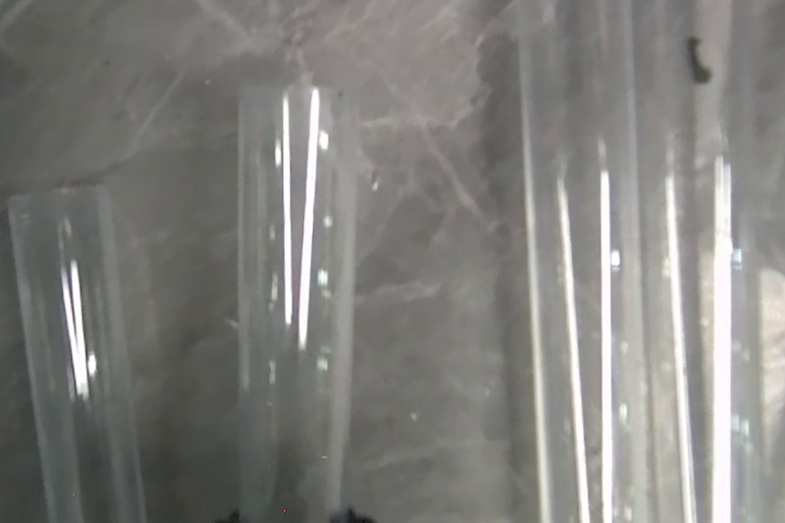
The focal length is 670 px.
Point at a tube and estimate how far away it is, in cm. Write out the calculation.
Position in the image: (60, 225)
Opposite edges: (45, 484), (140, 472)
Apparent size = √((140 − 45)² + (484 − 472)²) = 96 px
Actual size ≈ 1.7 cm
Distance from the camera = focal length × actual size ÷ apparent size = 670 × 1.7 ÷ 96 = 11.9 cm
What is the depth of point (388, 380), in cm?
10.8
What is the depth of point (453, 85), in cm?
10.6
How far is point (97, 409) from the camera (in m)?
0.114
